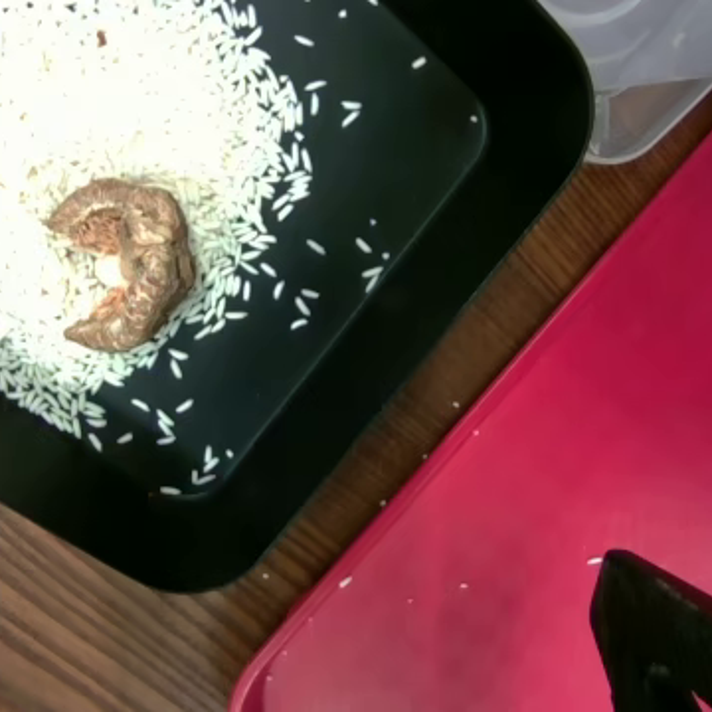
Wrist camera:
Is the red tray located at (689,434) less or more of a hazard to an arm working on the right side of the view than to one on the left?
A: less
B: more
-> B: more
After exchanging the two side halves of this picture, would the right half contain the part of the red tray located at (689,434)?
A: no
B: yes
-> A: no
